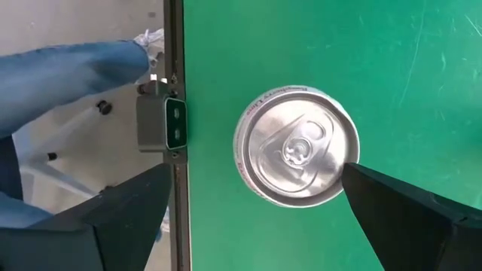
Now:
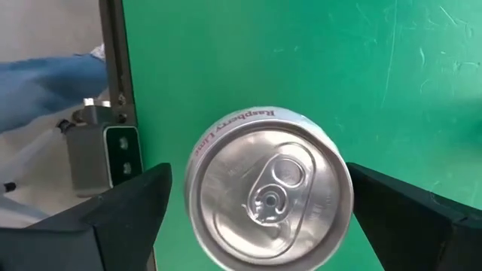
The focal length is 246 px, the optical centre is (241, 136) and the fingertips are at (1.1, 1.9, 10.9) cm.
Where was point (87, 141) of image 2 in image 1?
[151, 108]
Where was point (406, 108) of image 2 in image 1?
[422, 106]
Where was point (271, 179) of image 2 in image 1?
[300, 134]
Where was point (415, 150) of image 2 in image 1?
[427, 145]
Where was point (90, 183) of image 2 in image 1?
[152, 141]
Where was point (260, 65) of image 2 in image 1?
[292, 59]
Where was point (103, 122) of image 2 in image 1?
[165, 93]
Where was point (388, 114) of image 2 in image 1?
[404, 111]
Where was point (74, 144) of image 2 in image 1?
[141, 109]
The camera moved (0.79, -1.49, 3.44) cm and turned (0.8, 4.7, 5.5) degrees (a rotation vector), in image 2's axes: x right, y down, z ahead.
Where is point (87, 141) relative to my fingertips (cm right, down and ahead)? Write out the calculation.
In image 1: (151, 108)
Lens distortion: small
Corrected for the turn = (151, 108) rotated by (-0.8, -4.7, -5.5) degrees = (125, 121)
Disparity in x = 125 - 87 = 38 px
Pixels from centre = 125 - 241 = -116 px
Depth = (focal length * move right - pixels from centre * move ahead) / disparity = (246 * 0.79 - (-116) * 3.44) / 38 = (194.34 - (-399.04)) / 38 = 593.38 / 38 = 15.6 cm
Right of the camera = (x - centre x) * depth / focal length = (87 - 241) * 15.6 / 246 = -9.8 cm
Down from the camera = (y - centre y) * depth / focal length = (141 - 136) * 15.6 / 246 = 0.3 cm
From the fingertips = (right, down, depth) - fingertips = (-9.8, 0.3, 15.6) - (1.1, 1.9, 10.9) = (-10.9, -1.6, 4.7) cm
Between the fingers? no
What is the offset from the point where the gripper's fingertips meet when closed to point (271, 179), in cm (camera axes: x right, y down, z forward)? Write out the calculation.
In image 1: (300, 134)
Lens distortion: small
Corrected for the turn = (300, 134) rotated by (-0.8, -4.7, -5.5) degrees = (279, 133)
Disparity in y = 133 - 179 = -46 px
Pixels from centre = 133 - 136 = -3 px
Depth = (focal length * move down - pixels from centre * move ahead) / disparity = (246 * (-1.49) - (-3) * 3.44) / (-46) = (-366.54 - (-10.32)) / (-46) = -356.22 / (-46) = 7.7 cm
Right of the camera = (x - centre x) * depth / focal length = (271 - 241) * 7.7 / 246 = 0.9 cm
Down from the camera = (y - centre y) * depth / focal length = (179 - 136) * 7.7 / 246 = 1.3 cm
From the fingertips = (right, down, depth) - fingertips = (0.9, 1.3, 7.7) - (1.1, 1.9, 10.9) = (-0.2, -0.6, -3.2) cm
Between the fingers? maybe
